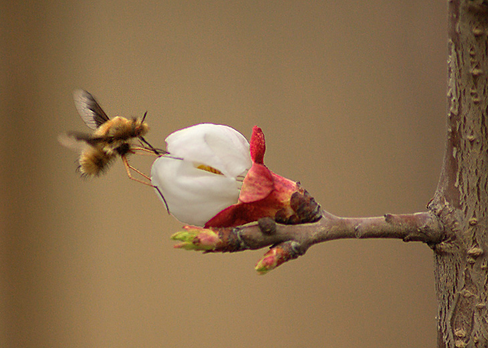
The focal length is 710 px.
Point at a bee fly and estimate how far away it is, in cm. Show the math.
Pixel: (107, 137)
Edge pixels: (75, 104), (151, 184)
Span in the image = sqrt((151 - 75)^2 + (184 - 104)^2) = 110 px
Real span: about 1.7 cm
Distance from the camera = focal length * real span / span in the image = 710 * 1.7 / 110 = 11.0 cm
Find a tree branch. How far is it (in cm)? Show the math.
Pixel: (309, 234)
Edge pixels: (176, 246), (441, 226)
Span in the image = sqrt((441 - 176)^2 + (246 - 226)^2) = 266 px
Real span: about 3.4 cm
Distance from the camera = focal length * real span / span in the image = 710 * 3.4 / 266 = 9.1 cm
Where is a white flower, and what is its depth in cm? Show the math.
Pixel: (202, 171)
Edge pixels: (171, 213), (232, 129)
Span in the image = sqrt((232 - 171)^2 + (213 - 129)^2) = 104 px
Real span: about 1.4 cm
Distance from the camera = focal length * real span / span in the image = 710 * 1.4 / 104 = 9.6 cm
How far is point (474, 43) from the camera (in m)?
0.089
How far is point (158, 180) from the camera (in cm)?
9.5
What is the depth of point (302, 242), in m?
0.091
